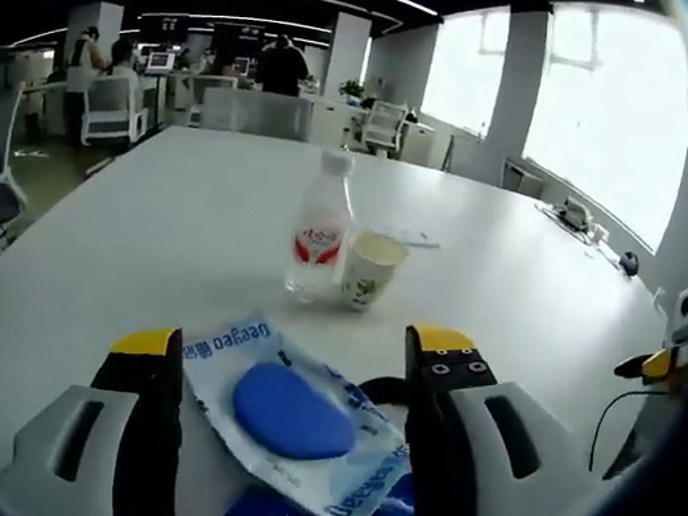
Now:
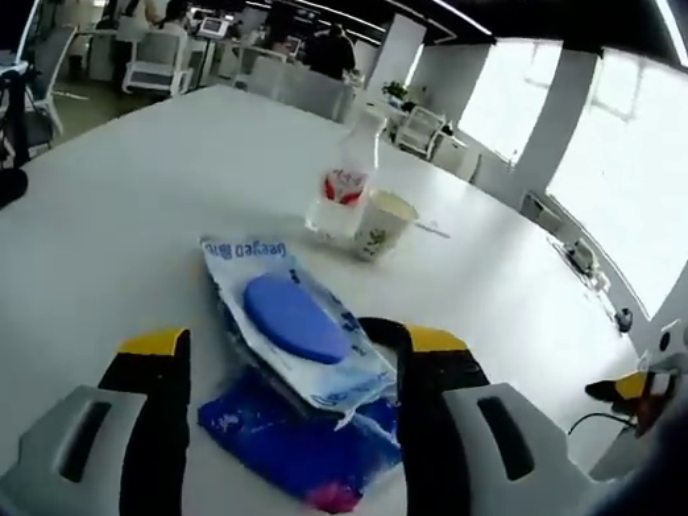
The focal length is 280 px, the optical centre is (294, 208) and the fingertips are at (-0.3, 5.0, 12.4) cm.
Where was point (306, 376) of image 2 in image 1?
[316, 486]
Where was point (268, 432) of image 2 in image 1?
out of view
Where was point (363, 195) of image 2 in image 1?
[342, 248]
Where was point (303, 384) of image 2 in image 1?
[315, 497]
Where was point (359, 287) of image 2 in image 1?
[355, 343]
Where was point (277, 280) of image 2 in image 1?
[266, 370]
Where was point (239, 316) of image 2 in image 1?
[231, 434]
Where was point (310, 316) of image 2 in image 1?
[309, 404]
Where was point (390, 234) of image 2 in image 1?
[380, 283]
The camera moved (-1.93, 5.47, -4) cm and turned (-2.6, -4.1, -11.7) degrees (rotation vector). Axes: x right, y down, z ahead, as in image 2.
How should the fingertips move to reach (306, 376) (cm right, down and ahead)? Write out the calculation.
In image 1: (316, 486)
Lens distortion: too large to triangulate
Depth ≈ 15.1 cm
Right of the camera ≈ 0.7 cm
Down from the camera ≈ 10.4 cm
From the fingertips = (right, down, depth) - fingertips = (0.7, 10.4, 15.1) - (-0.3, 5.0, 12.4) = (1.0, 5.4, 2.7) cm
Between the fingers? no
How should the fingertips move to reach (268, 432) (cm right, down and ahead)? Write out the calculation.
In image 1: out of view, so can't triangulate
Depth ≈ 14.0 cm
Right of the camera ≈ -1.7 cm
Down from the camera ≈ 14.7 cm
From the fingertips = (right, down, depth) - fingertips = (-1.7, 14.7, 14.0) - (-0.3, 5.0, 12.4) = (-1.4, 9.7, 1.6) cm
Between the fingers? no
